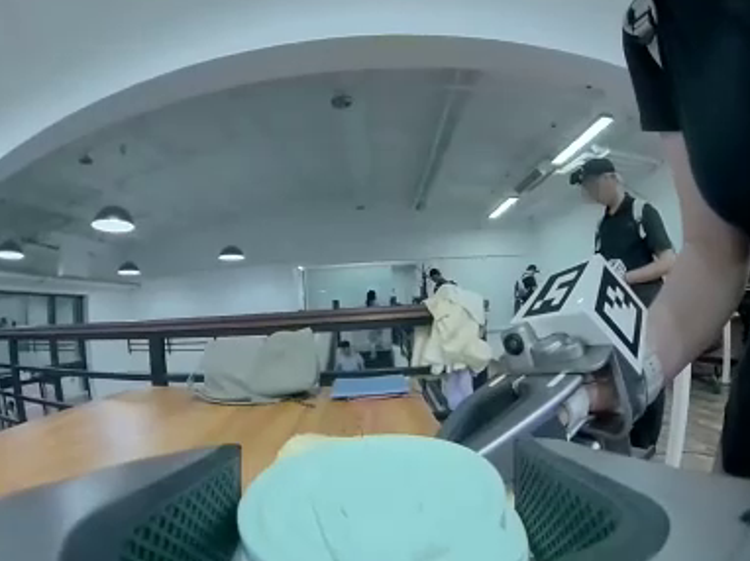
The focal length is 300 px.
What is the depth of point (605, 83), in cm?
120.0
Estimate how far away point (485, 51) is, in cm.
111.1
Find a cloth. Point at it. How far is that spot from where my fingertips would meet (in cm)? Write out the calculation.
Where the fingertips would meet: at (408, 437), depth ≈ 11.0 cm
Cloth: at (452, 348), depth ≈ 93.1 cm
Ahead = object depth - fingertip depth = 93.1 - 11.0 = 82.1 cm
Right of the fingertips ≈ 19.8 cm
Down from the fingertips ≈ 9.8 cm
Distance = √(ahead² + right² + down²) = √(82.1² + 19.8² + 9.8²) = 85.0 cm
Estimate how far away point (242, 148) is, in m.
3.55
